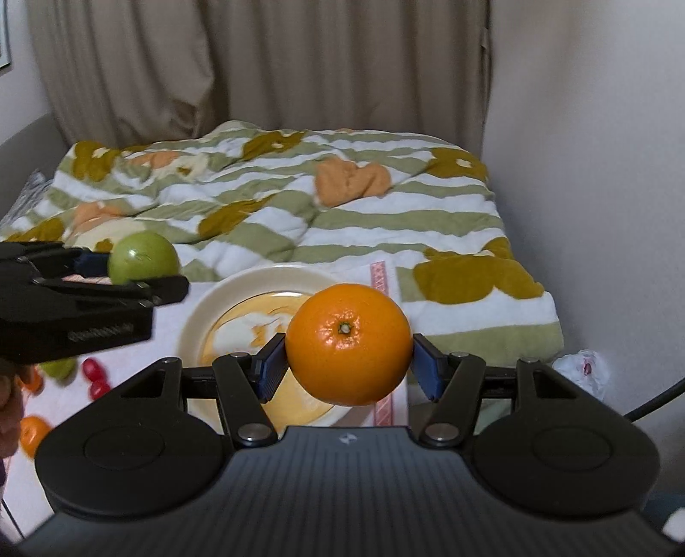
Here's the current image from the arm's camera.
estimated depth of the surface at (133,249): 0.173 m
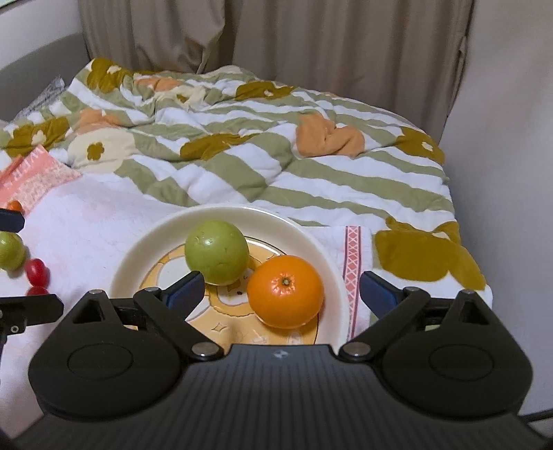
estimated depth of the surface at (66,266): 0.213 m
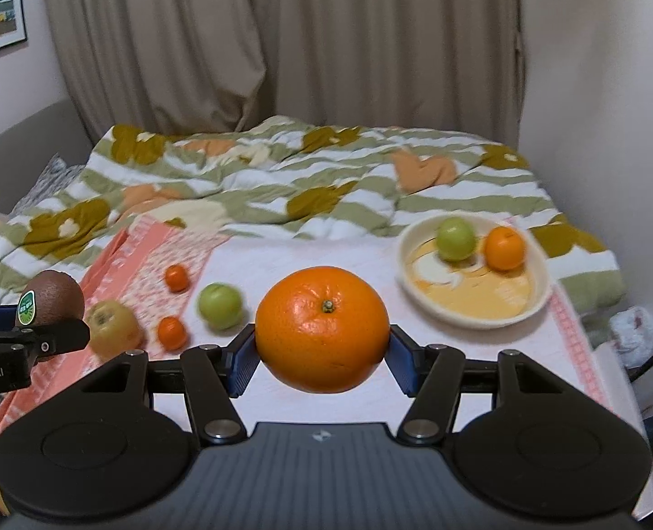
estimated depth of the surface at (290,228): 0.837 m
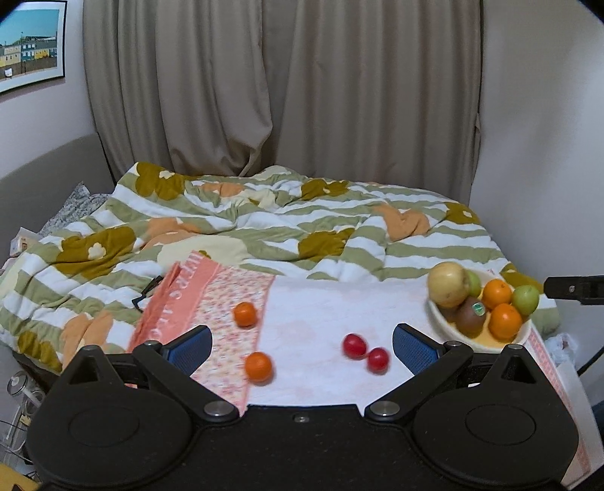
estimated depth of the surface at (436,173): 1.435 m
